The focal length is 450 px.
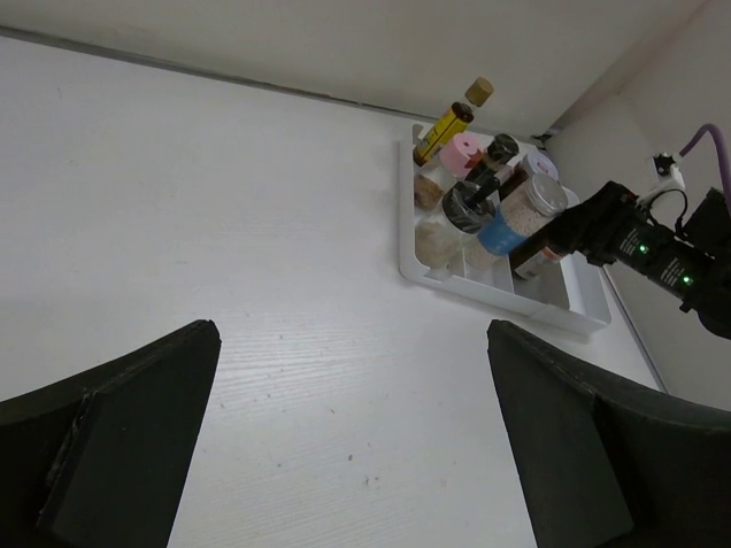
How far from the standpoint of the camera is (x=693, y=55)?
2.447ft

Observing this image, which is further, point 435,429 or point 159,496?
point 435,429

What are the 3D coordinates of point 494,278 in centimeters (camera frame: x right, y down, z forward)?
(18.5, 0.7, 64.2)

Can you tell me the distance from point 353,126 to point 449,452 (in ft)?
1.520

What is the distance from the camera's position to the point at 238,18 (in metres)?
0.548

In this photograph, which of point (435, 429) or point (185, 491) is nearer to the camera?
point (185, 491)

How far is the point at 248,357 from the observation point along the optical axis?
16.86 inches

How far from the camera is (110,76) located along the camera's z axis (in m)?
0.512

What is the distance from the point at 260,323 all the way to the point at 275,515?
174mm

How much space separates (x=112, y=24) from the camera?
0.515 m

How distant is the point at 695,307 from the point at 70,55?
72.6 cm

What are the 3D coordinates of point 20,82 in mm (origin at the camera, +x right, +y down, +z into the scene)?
(-350, -195, 458)

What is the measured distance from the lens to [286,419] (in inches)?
16.38

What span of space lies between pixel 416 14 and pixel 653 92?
0.496m

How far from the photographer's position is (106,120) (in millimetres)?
482

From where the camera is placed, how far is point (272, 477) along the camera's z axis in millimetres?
387

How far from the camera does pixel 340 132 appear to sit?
2.129 ft

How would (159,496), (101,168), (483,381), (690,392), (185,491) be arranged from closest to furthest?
(159,496) → (185,491) → (101,168) → (483,381) → (690,392)

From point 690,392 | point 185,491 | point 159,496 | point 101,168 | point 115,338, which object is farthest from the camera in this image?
point 690,392

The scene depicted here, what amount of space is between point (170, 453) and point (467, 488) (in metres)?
0.426

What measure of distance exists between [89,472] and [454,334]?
511 millimetres

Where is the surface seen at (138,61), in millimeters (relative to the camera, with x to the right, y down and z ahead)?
(-276, -258, 546)

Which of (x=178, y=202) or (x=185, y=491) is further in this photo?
(x=178, y=202)
